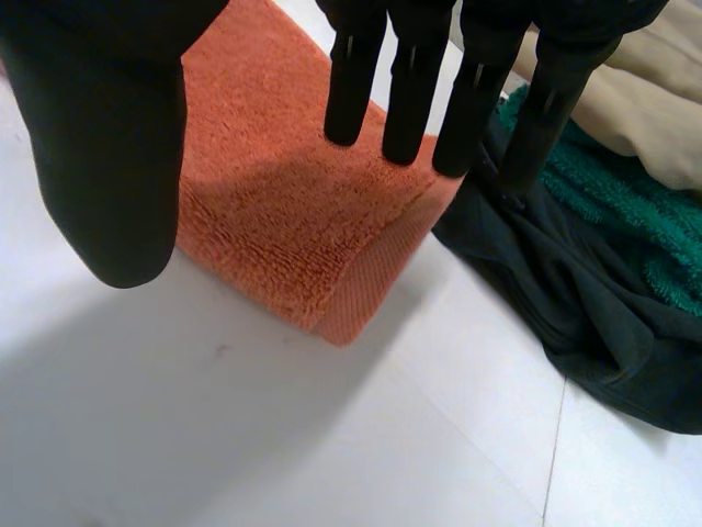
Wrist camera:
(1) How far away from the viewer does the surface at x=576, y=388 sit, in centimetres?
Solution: about 23.8 cm
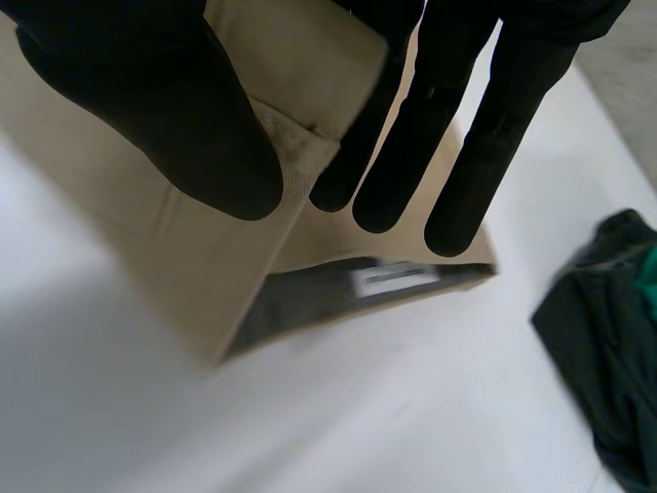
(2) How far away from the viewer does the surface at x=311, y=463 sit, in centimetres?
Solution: about 20.0 cm
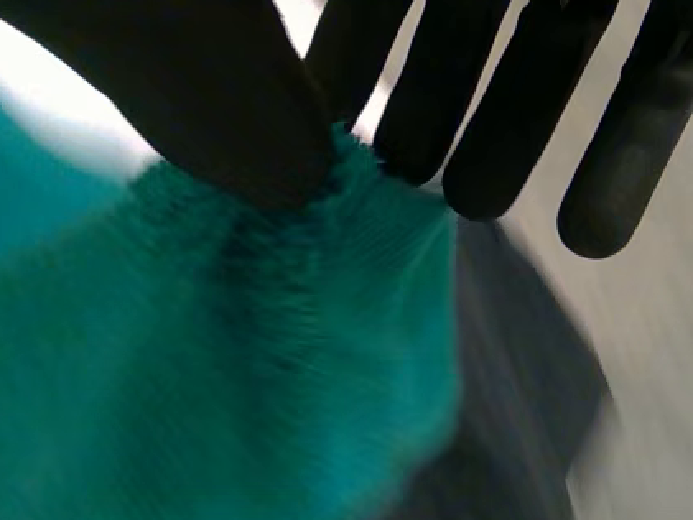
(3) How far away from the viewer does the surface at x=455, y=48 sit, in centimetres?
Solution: about 12.7 cm
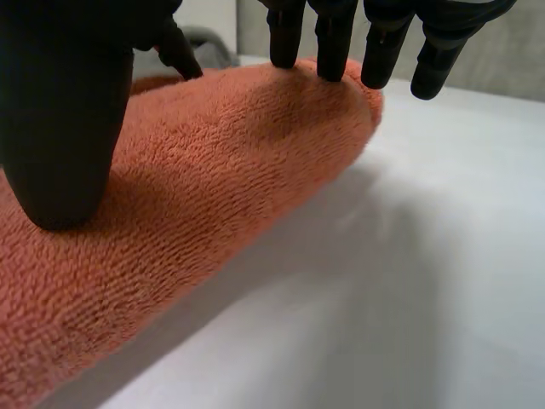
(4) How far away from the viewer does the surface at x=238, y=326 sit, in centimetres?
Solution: about 12.6 cm
